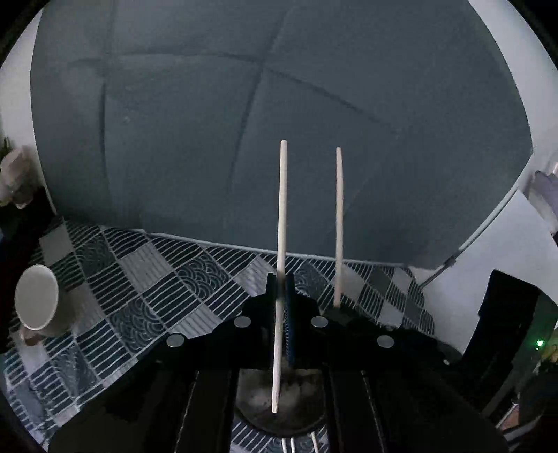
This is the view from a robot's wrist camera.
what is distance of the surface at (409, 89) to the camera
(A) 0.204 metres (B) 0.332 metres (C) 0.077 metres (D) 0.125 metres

A

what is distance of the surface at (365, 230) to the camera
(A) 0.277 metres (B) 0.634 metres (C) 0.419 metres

C

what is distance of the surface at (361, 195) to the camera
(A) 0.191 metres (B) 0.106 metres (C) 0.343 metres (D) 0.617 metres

C

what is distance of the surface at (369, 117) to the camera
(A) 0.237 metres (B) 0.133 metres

A

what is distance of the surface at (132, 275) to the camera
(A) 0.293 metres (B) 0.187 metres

A

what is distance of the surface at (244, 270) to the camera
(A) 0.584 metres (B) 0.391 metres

B

